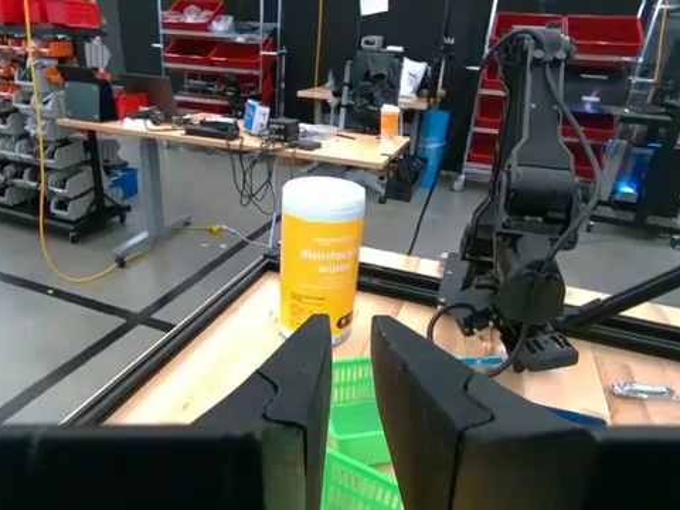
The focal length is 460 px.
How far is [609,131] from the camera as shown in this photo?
3707 millimetres

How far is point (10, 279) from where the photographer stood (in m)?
2.300

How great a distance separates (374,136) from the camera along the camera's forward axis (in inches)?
96.18

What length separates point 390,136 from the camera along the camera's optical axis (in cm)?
240.2

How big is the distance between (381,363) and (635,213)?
4238 mm

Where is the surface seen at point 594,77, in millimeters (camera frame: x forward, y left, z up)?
(3687, -1972, 1385)

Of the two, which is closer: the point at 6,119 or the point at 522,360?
the point at 522,360

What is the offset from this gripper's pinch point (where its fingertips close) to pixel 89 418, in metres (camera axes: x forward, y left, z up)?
(0.347, 0.263, -0.150)

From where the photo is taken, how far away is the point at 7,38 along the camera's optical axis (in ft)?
7.963

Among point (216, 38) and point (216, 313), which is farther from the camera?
point (216, 38)

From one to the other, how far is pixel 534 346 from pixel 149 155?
8.913ft

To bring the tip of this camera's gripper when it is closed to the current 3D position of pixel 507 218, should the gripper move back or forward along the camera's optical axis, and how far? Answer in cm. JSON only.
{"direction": "forward", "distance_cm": 38.6}

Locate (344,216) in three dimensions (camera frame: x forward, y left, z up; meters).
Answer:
(0.560, -0.005, 0.047)

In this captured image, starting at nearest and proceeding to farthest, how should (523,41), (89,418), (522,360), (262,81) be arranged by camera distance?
1. (89,418)
2. (522,360)
3. (523,41)
4. (262,81)

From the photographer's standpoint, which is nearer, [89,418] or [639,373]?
[89,418]

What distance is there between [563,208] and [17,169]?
320.8cm

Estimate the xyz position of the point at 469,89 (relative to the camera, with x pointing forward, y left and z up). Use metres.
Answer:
(4.242, -1.166, 1.497)

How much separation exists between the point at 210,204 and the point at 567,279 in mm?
2564

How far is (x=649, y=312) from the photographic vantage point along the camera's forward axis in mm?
778

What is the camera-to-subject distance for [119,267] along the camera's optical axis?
8.331 feet

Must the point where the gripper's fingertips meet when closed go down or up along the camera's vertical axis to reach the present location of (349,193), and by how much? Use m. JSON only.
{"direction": "up", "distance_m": 0.098}

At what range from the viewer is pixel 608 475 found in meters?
0.036

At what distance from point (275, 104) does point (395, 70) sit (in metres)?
1.831

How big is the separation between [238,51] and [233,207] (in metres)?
2.070

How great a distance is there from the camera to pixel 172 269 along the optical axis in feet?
8.390

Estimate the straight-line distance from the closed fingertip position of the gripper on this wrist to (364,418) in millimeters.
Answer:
415

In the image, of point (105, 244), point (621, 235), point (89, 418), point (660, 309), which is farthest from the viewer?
point (621, 235)
